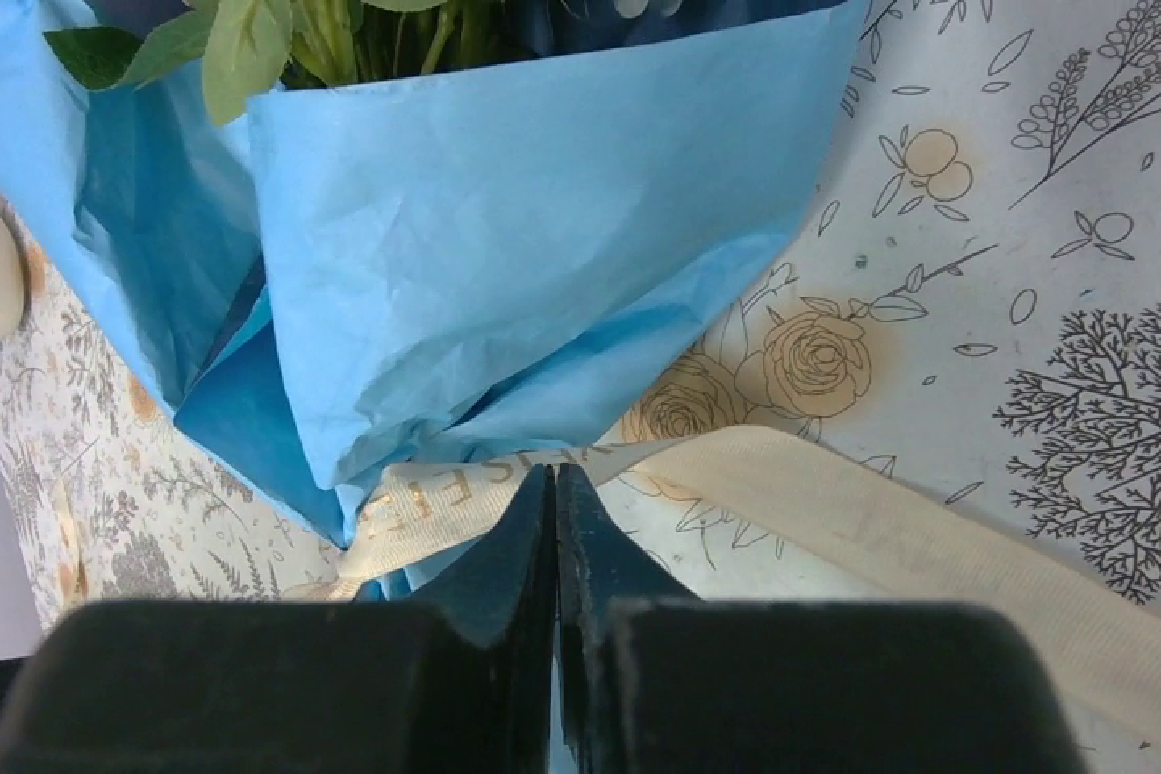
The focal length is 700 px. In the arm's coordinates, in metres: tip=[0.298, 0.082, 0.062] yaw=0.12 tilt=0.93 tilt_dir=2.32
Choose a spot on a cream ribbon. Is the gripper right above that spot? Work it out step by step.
Cream ribbon: at (1131, 665)
Spot straight below the gripper: (661, 442)
Error right in the picture ≈ 0.100 m
Error up in the picture ≈ -0.035 m
Picture right, in the arm's axes = (cos(yaw), sin(yaw)) = (cos(0.12), sin(0.12)) = (0.993, 0.120)
Picture up, in the arm's axes = (-sin(yaw), cos(yaw)) = (-0.120, 0.993)
Move = error right · picture right + error up · picture up = 0.100 · (0.993, 0.120) + (-0.035) · (-0.120, 0.993) = (0.103, -0.023) m
New position = tip + move = (0.298, 0.082) + (0.103, -0.023) = (0.401, 0.059) m
Length of the move = √(0.103² + (-0.023)²) = 0.106 m
Lined up (within 0.02 m)? 0.106 ≥ 0.02, so no
